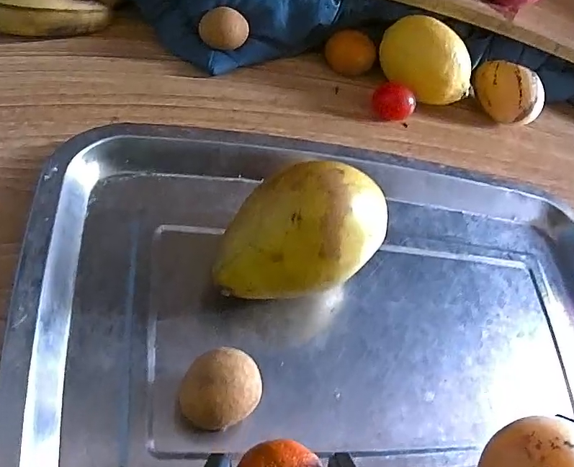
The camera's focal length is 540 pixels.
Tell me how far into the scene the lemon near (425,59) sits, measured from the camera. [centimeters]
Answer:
31.7
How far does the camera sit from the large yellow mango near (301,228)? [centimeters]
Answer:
19.3
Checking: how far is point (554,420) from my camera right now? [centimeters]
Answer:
15.3
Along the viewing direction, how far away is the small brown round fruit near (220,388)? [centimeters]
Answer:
17.1
